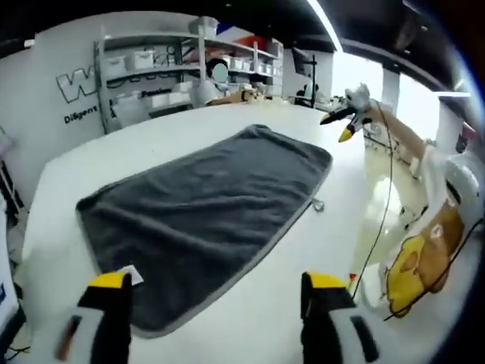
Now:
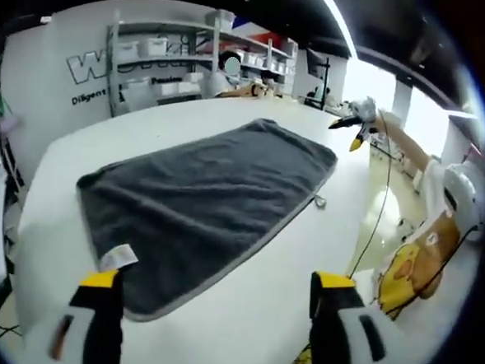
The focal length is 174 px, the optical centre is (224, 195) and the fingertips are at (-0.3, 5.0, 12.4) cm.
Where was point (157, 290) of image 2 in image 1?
[163, 307]
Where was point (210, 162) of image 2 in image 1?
[206, 176]
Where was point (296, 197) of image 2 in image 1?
[293, 203]
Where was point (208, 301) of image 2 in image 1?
[214, 314]
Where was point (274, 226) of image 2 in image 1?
[274, 235]
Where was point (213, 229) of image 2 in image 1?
[214, 244]
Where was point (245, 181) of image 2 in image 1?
[242, 192]
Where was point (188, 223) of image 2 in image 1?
[190, 241]
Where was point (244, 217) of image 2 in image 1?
[244, 230]
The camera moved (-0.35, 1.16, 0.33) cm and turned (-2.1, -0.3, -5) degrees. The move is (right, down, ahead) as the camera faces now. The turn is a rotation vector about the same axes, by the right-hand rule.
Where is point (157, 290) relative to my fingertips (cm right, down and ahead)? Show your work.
Same point in image 1: (163, 307)
Lens distortion: too large to triangulate
Estimated depth: about 15.4 cm
Right of the camera: about -7.1 cm
Down from the camera: about 10.1 cm
From the fingertips = (right, down, depth) - fingertips = (-7.1, 10.1, 15.4) - (-0.3, 5.0, 12.4) = (-6.8, 5.1, 3.0) cm
Between the fingers? no
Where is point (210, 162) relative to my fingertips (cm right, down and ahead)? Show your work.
Same point in image 1: (206, 176)
Lens distortion: small
Without the rotation = (206, 176) rotated by (2.1, 0.3, 5) degrees = (209, 168)
Shift in y = 168 - 162 = 6 px, too small to triangulate
Estimated depth: about 36.2 cm
Right of the camera = (x - centre x) * depth / focal length = (210 - 224) * 36.2 / 174 = -2.9 cm
Down from the camera = (y - centre y) * depth / focal length = (162 - 195) * 36.2 / 174 = -6.9 cm
From the fingertips = (right, down, depth) - fingertips = (-2.9, -6.9, 36.2) - (-0.3, 5.0, 12.4) = (-2.6, -11.9, 23.8) cm
Between the fingers? no
